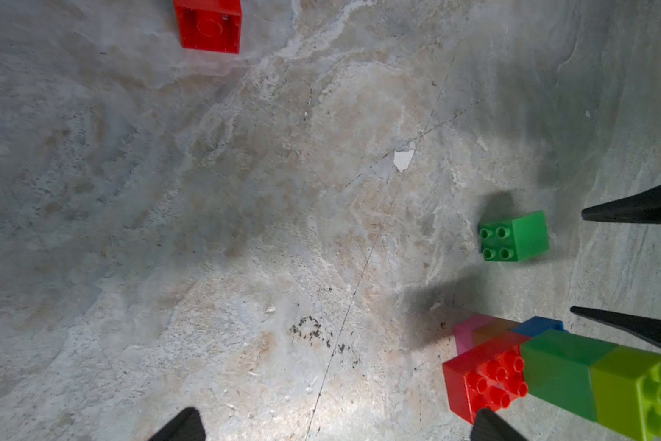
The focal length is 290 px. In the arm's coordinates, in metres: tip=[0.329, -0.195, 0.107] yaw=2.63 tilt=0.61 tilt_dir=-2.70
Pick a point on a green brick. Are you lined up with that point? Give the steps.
Green brick: at (561, 355)
Going straight down, the gripper lands at: (280, 339)
Gap right in the image ≈ 0.151 m
Gap up in the image ≈ -0.003 m
Image right, in the arm's axes = (cos(yaw), sin(yaw)) = (cos(2.63), sin(2.63)) = (-0.872, 0.490)
Image up, in the arm's axes = (-sin(yaw), cos(yaw)) = (-0.490, -0.872)
Move = gap right × image right + gap up × image up = 0.151 × (-0.872, 0.490) + (-0.003) × (-0.490, -0.872) = (-0.130, 0.077) m
New position = tip + move = (0.329, -0.195) + (-0.130, 0.077) = (0.199, -0.118) m
Distance to move = √((-0.130)² + 0.077²) = 0.151 m
Lined up (within 0.02 m)? 0.151 ≥ 0.02, so no
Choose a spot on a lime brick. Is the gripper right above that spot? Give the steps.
Lime brick: at (634, 378)
Going straight down, the gripper lands at: (280, 339)
Gap right in the image ≈ 0.150 m
Gap up in the image ≈ -0.005 m
Image right, in the arm's axes = (cos(yaw), sin(yaw)) = (cos(2.63), sin(2.63)) = (-0.872, 0.490)
Image up, in the arm's axes = (-sin(yaw), cos(yaw)) = (-0.490, -0.872)
Move = gap right × image right + gap up × image up = 0.150 × (-0.872, 0.490) + (-0.005) × (-0.490, -0.872) = (-0.128, 0.078) m
New position = tip + move = (0.329, -0.195) + (-0.128, 0.078) = (0.201, -0.117) m
Distance to move = √((-0.128)² + 0.078²) = 0.150 m
Lined up (within 0.02 m)? 0.150 ≥ 0.02, so no
